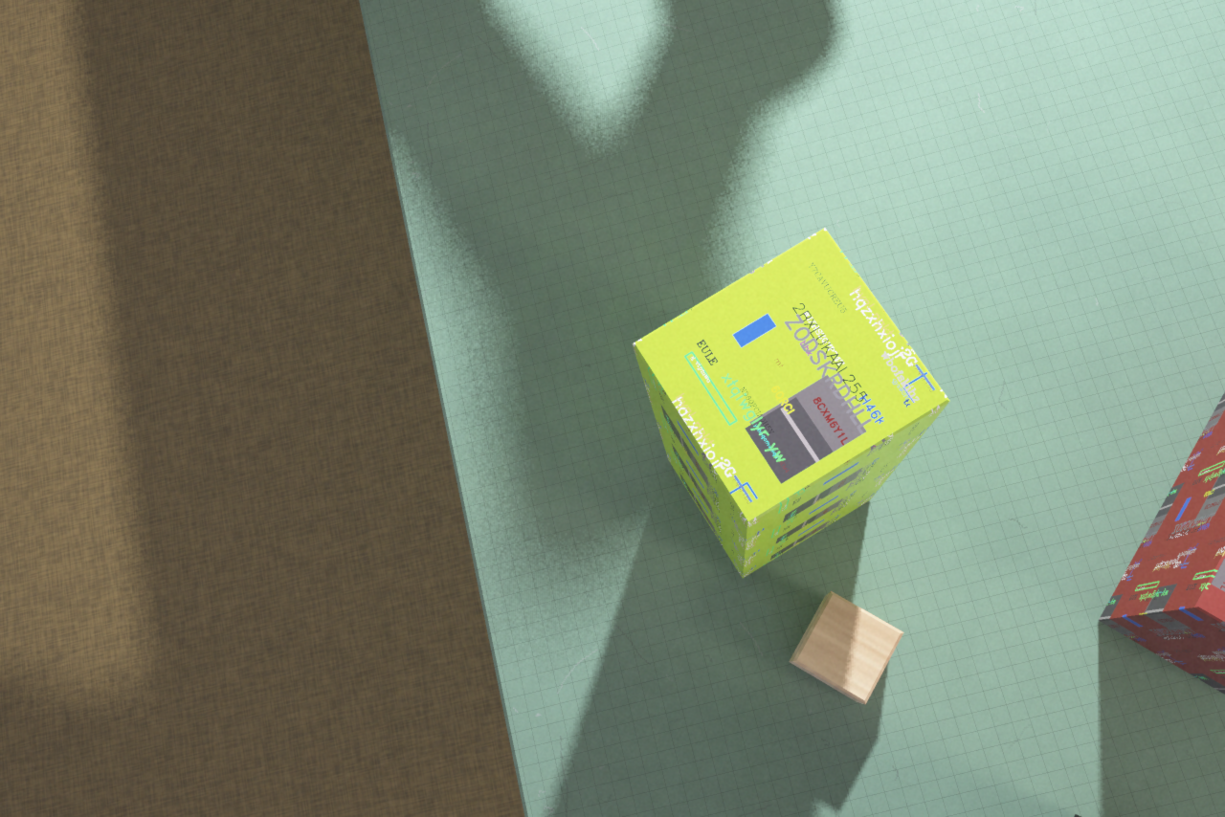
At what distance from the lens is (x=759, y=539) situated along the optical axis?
37.8 centimetres

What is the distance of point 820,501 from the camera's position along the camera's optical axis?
1.247ft

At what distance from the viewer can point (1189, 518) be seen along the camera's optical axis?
445 mm

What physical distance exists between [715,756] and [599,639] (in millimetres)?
77

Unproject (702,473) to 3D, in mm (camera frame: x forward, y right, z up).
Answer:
(366, 32, -23)

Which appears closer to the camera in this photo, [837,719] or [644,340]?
[644,340]

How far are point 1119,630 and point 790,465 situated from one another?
0.252m

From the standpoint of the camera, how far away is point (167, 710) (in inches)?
46.13

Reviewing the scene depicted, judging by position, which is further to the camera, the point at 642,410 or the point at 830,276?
the point at 642,410

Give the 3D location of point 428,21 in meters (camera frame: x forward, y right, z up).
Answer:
(0.604, -0.106, 0.223)

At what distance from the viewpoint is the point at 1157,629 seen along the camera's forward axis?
440 millimetres

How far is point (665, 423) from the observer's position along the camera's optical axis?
1.308 ft

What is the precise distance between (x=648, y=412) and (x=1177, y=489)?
25.1cm

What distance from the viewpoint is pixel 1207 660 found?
0.437m

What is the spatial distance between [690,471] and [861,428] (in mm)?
110

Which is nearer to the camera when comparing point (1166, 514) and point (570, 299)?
point (1166, 514)

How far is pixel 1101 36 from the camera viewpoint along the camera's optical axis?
555 millimetres
